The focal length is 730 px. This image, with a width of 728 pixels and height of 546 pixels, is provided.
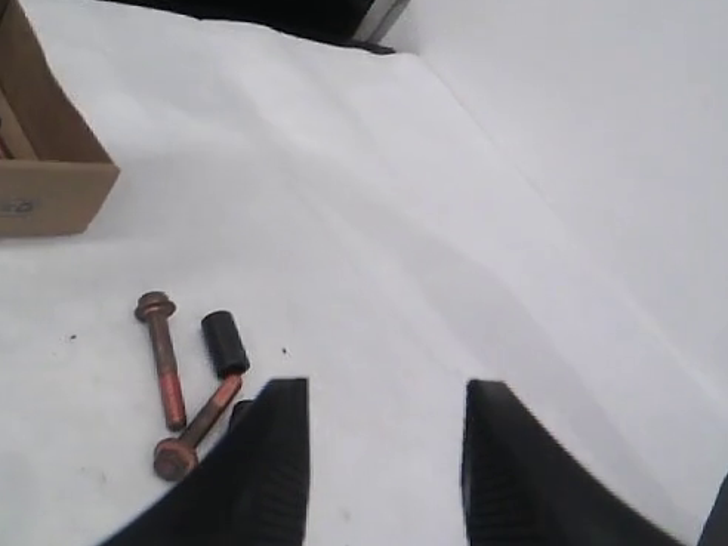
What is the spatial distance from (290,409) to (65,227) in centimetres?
31.0

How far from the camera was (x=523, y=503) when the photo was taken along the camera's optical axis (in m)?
0.083

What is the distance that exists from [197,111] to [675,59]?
0.478 metres

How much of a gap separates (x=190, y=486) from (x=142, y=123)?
447 mm

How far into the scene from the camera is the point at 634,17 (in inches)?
29.04

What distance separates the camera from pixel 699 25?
0.702 meters

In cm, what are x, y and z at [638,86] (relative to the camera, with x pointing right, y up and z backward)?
(28.4, 19.3, -74.7)

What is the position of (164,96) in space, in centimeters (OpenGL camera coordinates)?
(-14.6, 12.9, -53.6)

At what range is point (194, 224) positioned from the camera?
1.514 ft

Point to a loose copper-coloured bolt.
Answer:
(166,361)

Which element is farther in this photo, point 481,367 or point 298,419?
point 481,367

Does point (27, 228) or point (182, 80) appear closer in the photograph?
point (27, 228)

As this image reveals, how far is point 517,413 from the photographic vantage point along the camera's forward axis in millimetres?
104

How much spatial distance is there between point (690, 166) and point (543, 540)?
28.98 inches

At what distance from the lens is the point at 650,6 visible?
726 millimetres

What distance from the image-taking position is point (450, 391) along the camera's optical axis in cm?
48.8

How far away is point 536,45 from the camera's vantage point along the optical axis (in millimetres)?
806

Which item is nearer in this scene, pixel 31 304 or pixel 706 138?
pixel 31 304
